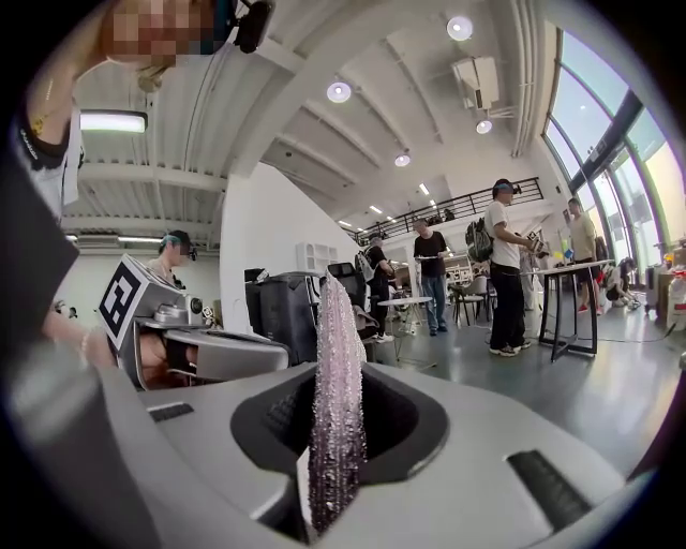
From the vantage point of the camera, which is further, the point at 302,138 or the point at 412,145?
the point at 412,145

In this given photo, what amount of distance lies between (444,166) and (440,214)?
1.723 m

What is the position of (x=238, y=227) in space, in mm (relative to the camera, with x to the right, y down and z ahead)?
(-1200, -569, 1584)

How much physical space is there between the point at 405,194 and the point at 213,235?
251.44 inches

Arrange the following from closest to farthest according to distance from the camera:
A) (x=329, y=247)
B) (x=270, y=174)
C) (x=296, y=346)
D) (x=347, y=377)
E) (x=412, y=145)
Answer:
1. (x=347, y=377)
2. (x=296, y=346)
3. (x=270, y=174)
4. (x=329, y=247)
5. (x=412, y=145)

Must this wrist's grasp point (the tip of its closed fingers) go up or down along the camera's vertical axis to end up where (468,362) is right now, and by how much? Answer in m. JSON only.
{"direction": "down", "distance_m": 0.732}

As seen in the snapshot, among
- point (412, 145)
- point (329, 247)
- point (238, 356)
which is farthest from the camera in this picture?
point (412, 145)

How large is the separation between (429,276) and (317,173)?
534.1 cm

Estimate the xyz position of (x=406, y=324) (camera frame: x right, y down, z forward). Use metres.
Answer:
(1.181, 0.883, 2.922)

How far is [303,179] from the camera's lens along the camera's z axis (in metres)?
5.419

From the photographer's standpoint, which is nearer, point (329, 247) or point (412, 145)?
point (329, 247)

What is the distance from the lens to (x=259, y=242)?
2.458 meters

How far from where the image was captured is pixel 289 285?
5.022ft

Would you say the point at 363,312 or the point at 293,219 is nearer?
the point at 363,312

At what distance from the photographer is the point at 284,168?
4740 mm

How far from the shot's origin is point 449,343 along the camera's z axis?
1708mm

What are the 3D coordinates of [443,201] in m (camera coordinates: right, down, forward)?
(3.486, -2.750, 4.906)

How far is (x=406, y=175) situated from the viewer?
16.941ft

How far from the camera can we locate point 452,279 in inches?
171.06

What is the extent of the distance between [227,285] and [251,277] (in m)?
0.556

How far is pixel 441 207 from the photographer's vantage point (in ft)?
16.326

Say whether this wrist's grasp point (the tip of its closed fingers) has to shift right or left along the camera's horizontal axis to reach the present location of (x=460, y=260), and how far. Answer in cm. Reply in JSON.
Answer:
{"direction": "right", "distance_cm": 368.0}

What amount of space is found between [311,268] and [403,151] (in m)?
5.245

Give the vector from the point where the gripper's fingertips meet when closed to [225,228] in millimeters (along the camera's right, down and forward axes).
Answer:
(-1288, -590, 1372)

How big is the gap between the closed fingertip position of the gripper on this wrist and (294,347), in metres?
1.536

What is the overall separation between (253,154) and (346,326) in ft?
6.858

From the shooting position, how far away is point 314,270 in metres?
3.188
